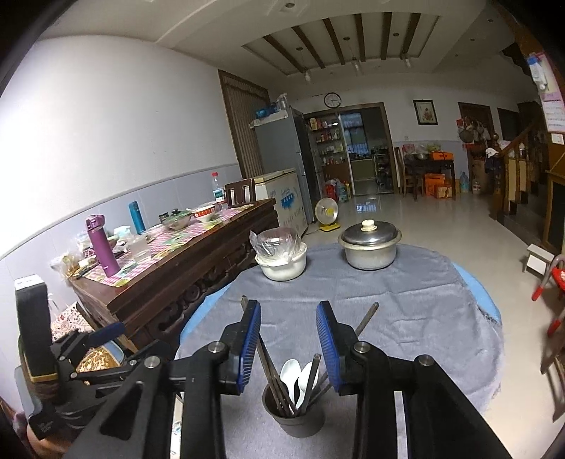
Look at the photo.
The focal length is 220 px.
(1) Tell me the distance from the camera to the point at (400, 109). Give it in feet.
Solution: 11.2
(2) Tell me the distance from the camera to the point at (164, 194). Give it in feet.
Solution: 5.2
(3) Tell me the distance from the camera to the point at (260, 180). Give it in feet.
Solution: 6.2
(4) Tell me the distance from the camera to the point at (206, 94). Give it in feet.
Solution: 6.5
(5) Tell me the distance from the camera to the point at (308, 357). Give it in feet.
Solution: 1.3
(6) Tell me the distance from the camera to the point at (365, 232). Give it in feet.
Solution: 2.2
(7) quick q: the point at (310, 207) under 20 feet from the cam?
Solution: Yep
